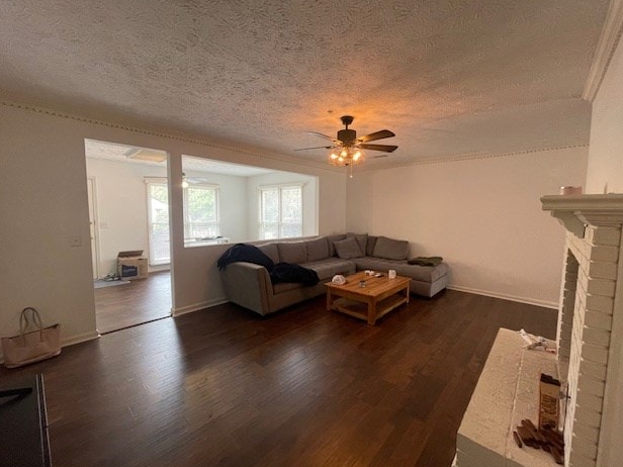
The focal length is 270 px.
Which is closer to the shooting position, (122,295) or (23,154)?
(23,154)

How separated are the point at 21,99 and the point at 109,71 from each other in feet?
4.22

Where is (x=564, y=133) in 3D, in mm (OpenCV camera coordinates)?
(3211, -1264, 3328)

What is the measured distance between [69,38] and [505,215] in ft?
17.6

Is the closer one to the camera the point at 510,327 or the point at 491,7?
the point at 491,7

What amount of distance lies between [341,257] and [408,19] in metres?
4.38

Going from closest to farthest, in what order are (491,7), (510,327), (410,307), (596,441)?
(596,441), (491,7), (510,327), (410,307)

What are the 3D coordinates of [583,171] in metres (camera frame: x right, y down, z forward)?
(3.80, -0.87, 3.67)

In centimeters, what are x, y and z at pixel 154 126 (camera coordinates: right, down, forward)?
(-193, -131, 330)

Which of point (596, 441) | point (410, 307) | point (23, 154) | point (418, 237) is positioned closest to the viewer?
point (596, 441)

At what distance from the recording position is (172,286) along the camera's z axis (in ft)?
12.1

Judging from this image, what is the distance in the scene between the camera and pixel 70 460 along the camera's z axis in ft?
5.06

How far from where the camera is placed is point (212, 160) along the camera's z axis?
13.2ft

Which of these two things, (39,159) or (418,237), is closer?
(39,159)

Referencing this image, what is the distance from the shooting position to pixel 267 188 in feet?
24.7

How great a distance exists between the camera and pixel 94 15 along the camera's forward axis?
1418 millimetres

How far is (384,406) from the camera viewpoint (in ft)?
6.38

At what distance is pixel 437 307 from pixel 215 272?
3.36 m

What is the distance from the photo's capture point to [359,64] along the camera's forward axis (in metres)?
1.84

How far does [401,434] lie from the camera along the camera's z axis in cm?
171

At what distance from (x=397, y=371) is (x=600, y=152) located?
87.6 inches

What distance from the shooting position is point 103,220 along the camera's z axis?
18.2 feet

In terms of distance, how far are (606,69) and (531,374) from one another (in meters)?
2.19
